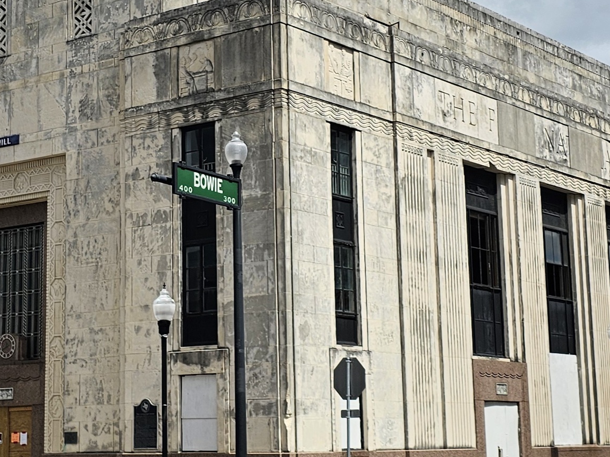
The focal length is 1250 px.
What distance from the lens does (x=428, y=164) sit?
2956 cm

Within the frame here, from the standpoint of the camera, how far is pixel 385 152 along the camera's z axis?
2825cm

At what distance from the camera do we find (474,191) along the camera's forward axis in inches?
1246

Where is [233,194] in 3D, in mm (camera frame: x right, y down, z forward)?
(-1239, -593, 21775)

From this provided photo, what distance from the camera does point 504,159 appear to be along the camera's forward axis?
32.5m

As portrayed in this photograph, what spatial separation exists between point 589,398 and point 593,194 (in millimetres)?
5962

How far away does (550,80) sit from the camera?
38.7 m

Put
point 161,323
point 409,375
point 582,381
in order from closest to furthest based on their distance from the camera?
point 161,323
point 409,375
point 582,381

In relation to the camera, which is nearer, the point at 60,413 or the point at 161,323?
the point at 161,323

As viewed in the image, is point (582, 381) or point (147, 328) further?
point (582, 381)

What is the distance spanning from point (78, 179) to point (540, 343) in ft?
41.8

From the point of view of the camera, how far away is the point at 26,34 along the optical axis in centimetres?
3039

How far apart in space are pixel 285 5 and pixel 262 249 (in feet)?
16.9

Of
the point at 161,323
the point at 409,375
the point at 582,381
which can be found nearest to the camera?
the point at 161,323

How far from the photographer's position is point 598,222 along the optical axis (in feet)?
120

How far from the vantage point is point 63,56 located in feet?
97.0

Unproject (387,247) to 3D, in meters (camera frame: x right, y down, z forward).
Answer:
(1.84, 0.42, 27.92)

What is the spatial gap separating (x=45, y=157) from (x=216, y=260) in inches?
235

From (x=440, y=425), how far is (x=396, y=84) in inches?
309

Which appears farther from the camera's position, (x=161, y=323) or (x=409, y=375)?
(x=409, y=375)

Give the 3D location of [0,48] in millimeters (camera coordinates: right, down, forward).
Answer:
(-7579, -4469, 30780)

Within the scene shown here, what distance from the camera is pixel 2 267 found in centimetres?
3075

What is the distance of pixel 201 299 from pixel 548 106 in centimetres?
1324
